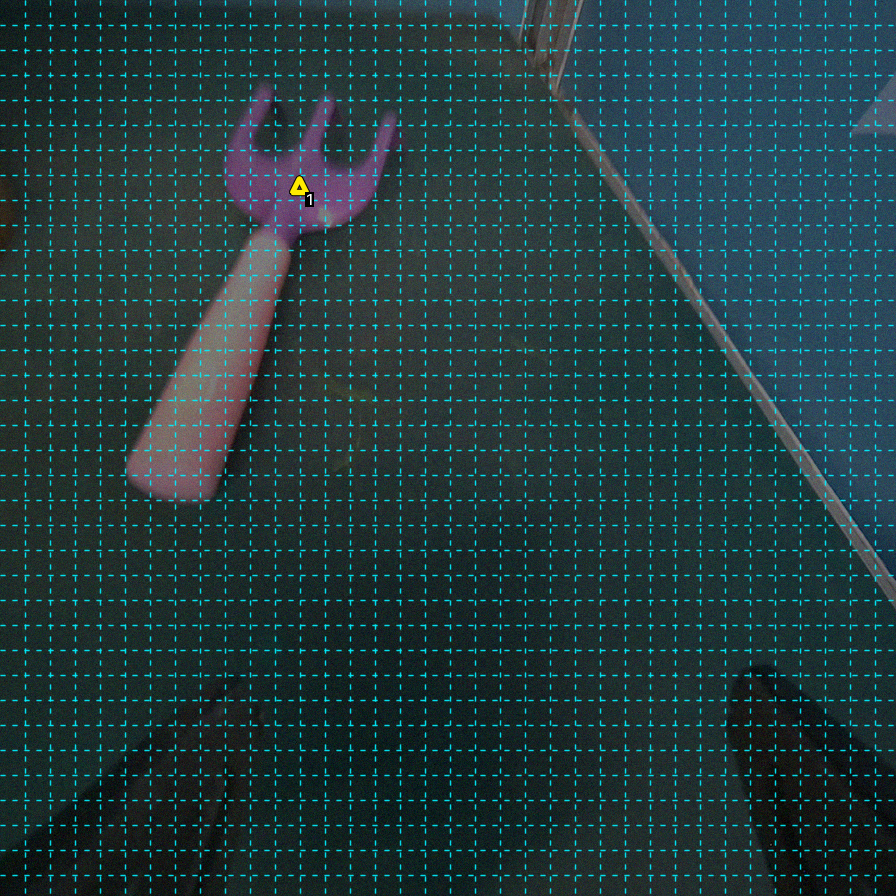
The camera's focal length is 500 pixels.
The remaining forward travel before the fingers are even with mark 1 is 0.199 meters.
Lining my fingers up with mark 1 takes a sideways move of 0.088 meters left.
